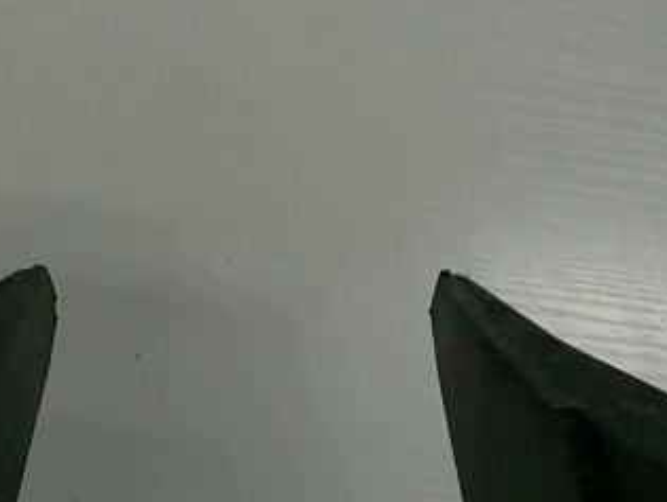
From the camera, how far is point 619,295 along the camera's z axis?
260 millimetres

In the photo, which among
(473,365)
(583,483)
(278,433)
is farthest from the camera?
(278,433)

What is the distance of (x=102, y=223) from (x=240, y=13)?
8.1 cm

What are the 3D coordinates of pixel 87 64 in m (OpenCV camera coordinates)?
(-0.080, -0.061, 0.262)

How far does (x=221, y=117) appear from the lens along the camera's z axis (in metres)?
0.26

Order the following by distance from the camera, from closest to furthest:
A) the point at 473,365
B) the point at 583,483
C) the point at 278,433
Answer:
the point at 583,483, the point at 473,365, the point at 278,433

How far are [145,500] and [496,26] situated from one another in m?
0.18

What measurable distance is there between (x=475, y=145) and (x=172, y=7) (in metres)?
0.11

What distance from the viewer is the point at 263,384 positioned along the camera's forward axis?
0.26 meters

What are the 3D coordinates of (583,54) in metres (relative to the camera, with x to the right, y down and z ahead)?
(0.079, -0.063, 0.264)

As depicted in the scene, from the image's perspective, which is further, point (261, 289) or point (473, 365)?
point (261, 289)

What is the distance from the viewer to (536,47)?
0.26 m

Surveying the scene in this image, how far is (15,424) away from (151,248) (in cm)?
13.3

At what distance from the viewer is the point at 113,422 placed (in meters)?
0.26

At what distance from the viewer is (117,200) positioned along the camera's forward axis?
26.0 centimetres

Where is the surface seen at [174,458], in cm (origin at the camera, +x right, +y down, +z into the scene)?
(-4.9, 6.3, 25.6)

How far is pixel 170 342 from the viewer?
25.8 centimetres

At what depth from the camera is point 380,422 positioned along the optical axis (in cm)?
25.7

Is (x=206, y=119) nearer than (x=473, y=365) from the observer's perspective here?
No

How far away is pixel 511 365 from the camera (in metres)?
0.10

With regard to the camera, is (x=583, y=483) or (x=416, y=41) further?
(x=416, y=41)

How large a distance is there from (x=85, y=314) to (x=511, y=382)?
183 mm

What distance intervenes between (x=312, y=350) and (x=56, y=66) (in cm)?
12.3
